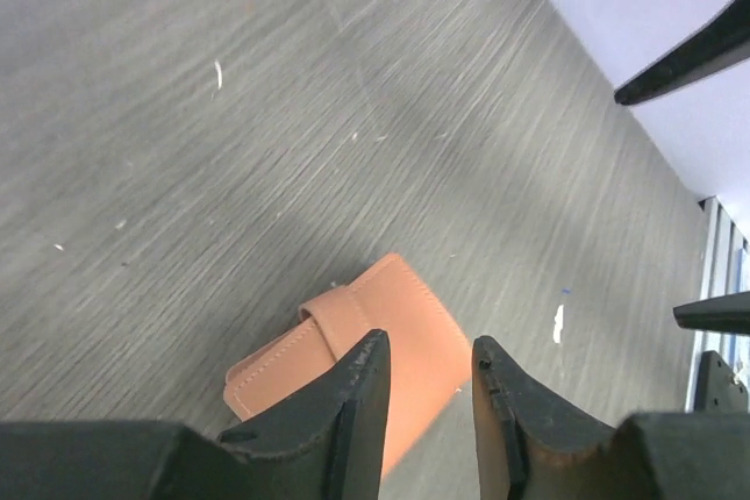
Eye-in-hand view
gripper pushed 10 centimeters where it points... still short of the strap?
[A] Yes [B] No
B
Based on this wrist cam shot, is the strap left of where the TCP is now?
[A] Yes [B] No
A
